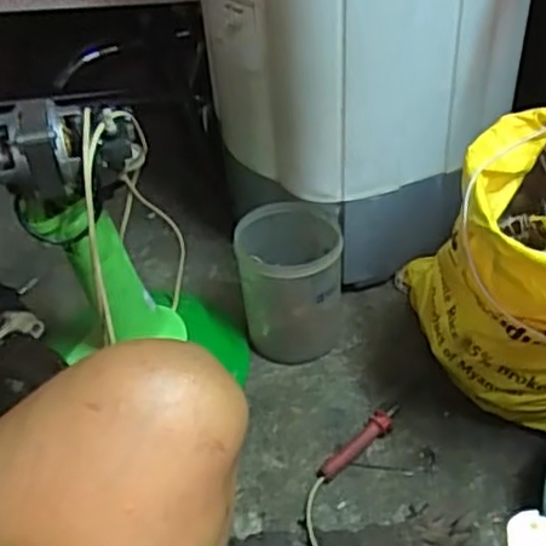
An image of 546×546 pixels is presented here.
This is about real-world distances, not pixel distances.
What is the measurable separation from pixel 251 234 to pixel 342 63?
258 millimetres

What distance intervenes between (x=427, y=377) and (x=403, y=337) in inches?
2.91

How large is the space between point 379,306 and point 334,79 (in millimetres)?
337

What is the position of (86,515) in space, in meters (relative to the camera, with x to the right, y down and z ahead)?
(-0.089, 0.119, 0.402)

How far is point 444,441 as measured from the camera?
93.9cm

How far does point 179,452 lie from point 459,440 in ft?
2.003

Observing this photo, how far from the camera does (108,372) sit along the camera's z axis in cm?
41.9

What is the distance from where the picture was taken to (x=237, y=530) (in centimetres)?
88.1

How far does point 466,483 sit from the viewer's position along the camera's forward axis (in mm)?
888

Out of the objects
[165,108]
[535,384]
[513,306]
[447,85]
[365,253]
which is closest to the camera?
[513,306]

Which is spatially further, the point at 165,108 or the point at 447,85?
the point at 165,108

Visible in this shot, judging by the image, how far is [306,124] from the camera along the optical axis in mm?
1048

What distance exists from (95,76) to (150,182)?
45.3cm

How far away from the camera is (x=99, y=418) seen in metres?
0.410

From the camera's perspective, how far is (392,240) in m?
1.076

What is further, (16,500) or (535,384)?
(535,384)

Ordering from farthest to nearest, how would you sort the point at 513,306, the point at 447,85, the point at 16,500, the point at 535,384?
the point at 447,85
the point at 535,384
the point at 513,306
the point at 16,500

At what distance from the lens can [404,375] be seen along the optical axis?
1007 mm

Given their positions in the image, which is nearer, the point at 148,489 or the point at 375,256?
the point at 148,489

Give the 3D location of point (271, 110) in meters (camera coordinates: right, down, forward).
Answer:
(0.001, -0.230, 1.055)

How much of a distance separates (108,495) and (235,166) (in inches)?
27.41

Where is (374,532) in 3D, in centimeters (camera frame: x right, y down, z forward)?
(11.7, 28.9, 84.8)

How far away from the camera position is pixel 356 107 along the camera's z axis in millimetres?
1007
